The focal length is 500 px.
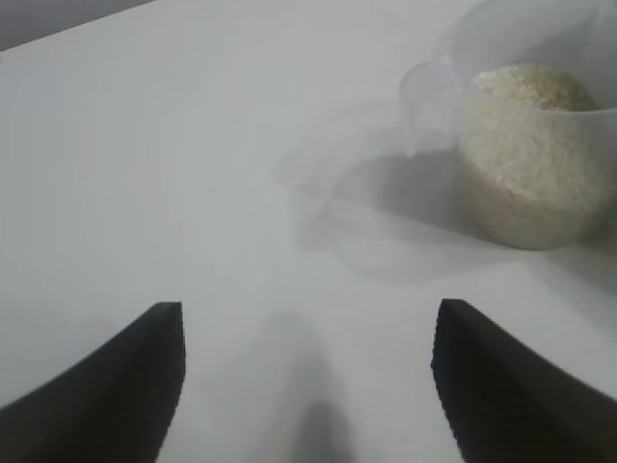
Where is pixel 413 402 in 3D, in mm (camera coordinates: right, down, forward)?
(35, 66, 180)

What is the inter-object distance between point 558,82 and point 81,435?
0.197 m

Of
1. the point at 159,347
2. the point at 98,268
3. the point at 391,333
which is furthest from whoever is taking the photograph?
the point at 98,268

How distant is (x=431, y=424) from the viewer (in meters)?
0.174

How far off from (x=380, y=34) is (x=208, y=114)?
11.9cm

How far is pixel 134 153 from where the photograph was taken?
295 millimetres

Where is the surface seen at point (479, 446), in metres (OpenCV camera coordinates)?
(0.032, 0.044, 0.097)

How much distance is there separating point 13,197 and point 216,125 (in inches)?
4.92

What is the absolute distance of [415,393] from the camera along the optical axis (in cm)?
18.1

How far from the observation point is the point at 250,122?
0.951 ft

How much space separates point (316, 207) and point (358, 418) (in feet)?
0.327

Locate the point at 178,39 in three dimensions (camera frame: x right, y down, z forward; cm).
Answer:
(-9.8, -12.9, 36.1)

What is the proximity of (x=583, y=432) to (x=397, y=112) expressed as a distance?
0.220 m

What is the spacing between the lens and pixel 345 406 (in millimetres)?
184

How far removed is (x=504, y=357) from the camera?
0.091 m

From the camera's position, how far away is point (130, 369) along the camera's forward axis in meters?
0.090

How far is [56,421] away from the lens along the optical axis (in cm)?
7.2

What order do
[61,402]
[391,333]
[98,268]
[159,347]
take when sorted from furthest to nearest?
[98,268] → [391,333] → [159,347] → [61,402]

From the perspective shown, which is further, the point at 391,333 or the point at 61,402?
the point at 391,333

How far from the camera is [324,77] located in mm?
300

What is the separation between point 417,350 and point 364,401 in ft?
0.091

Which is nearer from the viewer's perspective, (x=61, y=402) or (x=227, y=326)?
(x=61, y=402)

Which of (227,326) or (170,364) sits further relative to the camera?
(227,326)
